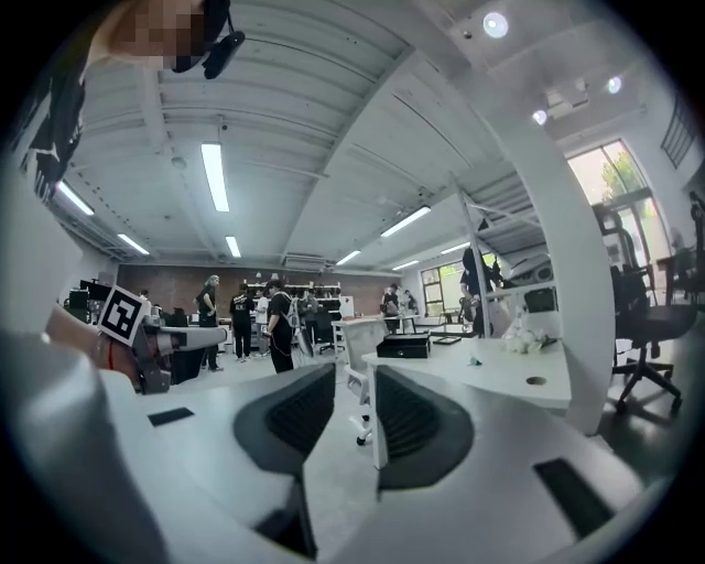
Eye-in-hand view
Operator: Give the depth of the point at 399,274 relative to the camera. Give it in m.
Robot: approx. 5.45 m
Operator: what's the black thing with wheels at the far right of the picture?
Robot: a black office chair
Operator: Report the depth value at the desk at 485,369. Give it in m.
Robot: approx. 0.44 m
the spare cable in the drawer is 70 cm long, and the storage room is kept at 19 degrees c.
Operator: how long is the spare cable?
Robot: the spare cable is 70 cm long.
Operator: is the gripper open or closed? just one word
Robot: open
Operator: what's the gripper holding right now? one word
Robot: nothing
